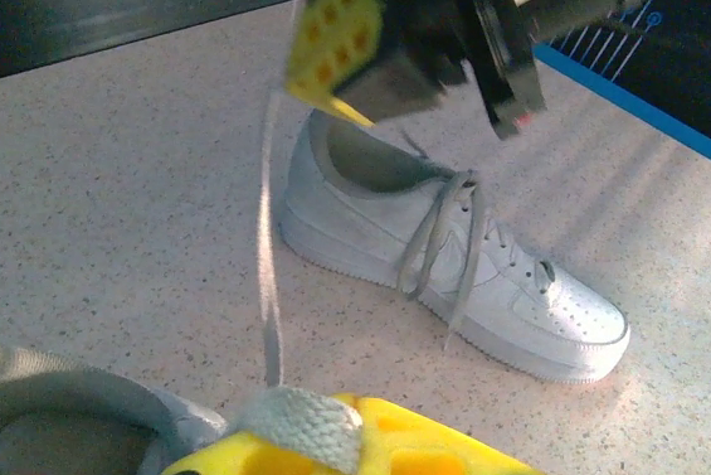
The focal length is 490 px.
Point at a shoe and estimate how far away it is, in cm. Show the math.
Location: (371, 212)
Edge pixels: (290, 163), (628, 340)
Size in the image = sqrt((628 - 290)**2 + (340 - 163)**2) = 382 px
True size ~ 27.1 cm
Depth = focal length * true size / size in the image = 490 * 27.1 / 382 = 34.8 cm
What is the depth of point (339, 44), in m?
0.193
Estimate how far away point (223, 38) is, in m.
0.579
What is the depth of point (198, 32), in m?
0.578
